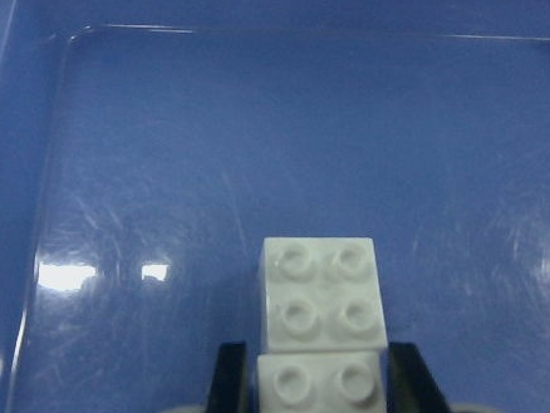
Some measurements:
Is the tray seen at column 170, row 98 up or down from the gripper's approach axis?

up

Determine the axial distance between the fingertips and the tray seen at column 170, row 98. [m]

0.065

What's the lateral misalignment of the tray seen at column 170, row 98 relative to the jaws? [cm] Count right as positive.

-5.1

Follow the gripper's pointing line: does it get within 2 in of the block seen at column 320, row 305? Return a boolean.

True

